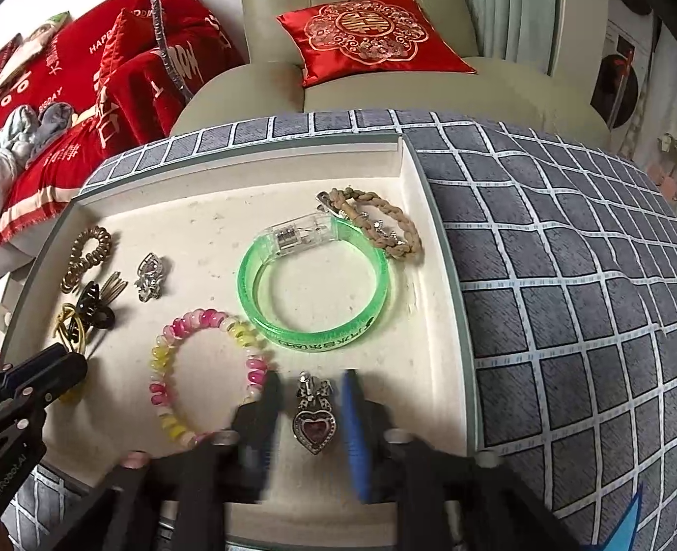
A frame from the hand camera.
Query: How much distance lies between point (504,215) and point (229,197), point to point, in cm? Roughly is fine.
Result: 19 centimeters
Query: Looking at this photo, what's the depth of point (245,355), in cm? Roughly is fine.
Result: 14 centimeters
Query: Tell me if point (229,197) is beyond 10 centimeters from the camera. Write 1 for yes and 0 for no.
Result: 1
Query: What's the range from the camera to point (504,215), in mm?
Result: 184 millimeters
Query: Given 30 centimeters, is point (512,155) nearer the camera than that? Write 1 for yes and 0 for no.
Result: 1
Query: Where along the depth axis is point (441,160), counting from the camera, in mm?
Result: 219 millimeters
